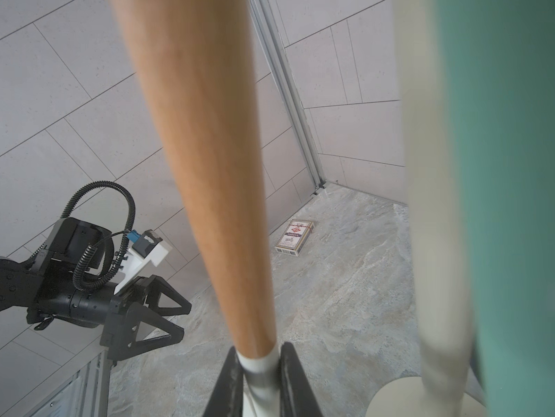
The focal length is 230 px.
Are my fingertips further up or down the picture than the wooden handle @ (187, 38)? In the picture, the fingertips appear further down.
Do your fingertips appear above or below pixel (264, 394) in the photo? The fingertips appear above pixel (264, 394) in the photo.
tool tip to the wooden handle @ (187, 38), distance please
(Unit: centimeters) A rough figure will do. The wooden handle @ (187, 38) is 10 cm away.
